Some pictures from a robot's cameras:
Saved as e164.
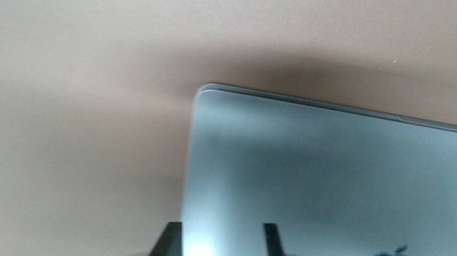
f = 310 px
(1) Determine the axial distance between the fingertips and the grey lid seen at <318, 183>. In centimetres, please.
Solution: 4.1
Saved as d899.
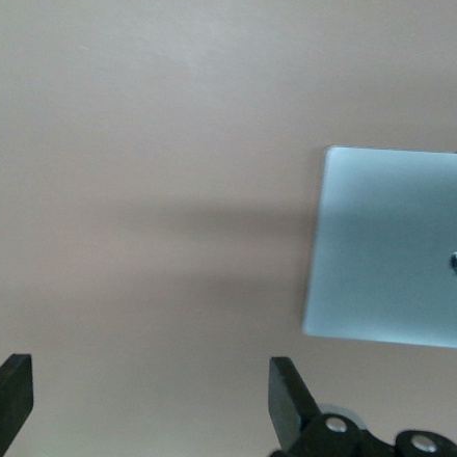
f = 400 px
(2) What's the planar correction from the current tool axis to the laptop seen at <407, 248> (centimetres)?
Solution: 24.9 to the right, then 0.2 up
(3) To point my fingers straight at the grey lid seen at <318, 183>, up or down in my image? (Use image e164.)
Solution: up
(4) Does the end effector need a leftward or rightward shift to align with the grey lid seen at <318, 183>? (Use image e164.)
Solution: right
